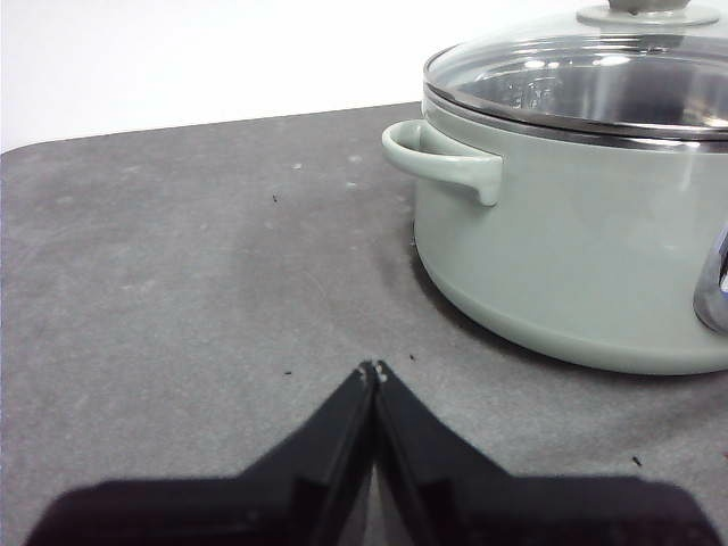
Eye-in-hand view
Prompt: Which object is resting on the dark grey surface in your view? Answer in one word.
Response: Pot

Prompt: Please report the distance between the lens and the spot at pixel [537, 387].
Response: I'd estimate 27.7 centimetres.

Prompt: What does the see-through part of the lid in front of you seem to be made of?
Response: Clear glass

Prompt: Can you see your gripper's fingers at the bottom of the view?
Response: Yes, the dark gripper fingers are visible at the bottom.

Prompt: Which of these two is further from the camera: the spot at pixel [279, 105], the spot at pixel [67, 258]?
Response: The spot at pixel [279, 105], I'd say.

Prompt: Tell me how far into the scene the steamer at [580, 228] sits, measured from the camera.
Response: That's 22.6 centimetres.

